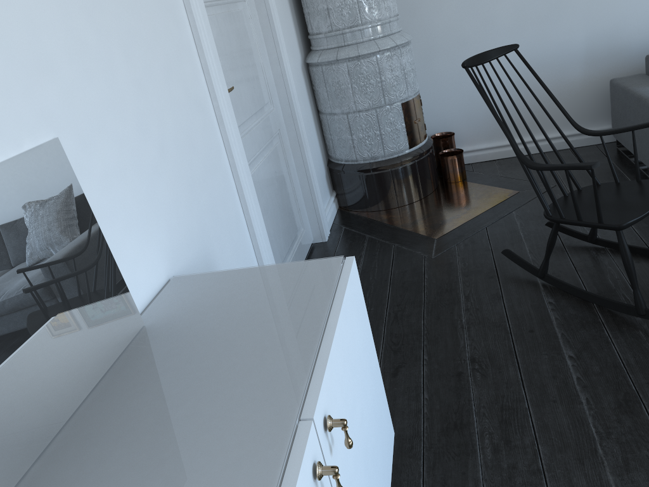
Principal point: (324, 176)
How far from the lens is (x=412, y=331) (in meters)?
2.37

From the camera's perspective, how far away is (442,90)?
4061mm

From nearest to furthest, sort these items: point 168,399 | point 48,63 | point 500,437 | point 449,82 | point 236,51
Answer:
point 48,63 < point 500,437 < point 236,51 < point 449,82 < point 168,399

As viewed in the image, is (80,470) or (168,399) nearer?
(80,470)

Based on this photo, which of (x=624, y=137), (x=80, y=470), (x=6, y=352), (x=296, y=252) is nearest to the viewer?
(x=6, y=352)

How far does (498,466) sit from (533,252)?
4.35 feet

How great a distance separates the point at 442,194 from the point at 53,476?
7736mm

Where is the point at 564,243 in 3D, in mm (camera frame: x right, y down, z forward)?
(1199, 331, 2788)

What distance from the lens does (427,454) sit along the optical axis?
1.75m

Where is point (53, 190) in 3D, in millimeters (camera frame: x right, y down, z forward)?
(-587, 29, 1209)

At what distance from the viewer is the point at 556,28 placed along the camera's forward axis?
3.79 m

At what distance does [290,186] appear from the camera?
3.14 metres

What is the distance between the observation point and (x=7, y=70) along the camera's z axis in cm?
116

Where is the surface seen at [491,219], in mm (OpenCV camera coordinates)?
(963, 247, 3217)

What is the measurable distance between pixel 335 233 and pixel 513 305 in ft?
4.50

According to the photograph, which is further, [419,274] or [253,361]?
[253,361]

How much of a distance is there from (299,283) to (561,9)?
7837 millimetres

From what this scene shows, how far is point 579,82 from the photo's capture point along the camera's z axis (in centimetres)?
388

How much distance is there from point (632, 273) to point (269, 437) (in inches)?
318

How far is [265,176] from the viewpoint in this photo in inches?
108

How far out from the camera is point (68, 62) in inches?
53.1

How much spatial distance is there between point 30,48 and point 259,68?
1.75 meters

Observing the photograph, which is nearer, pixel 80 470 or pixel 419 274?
pixel 419 274
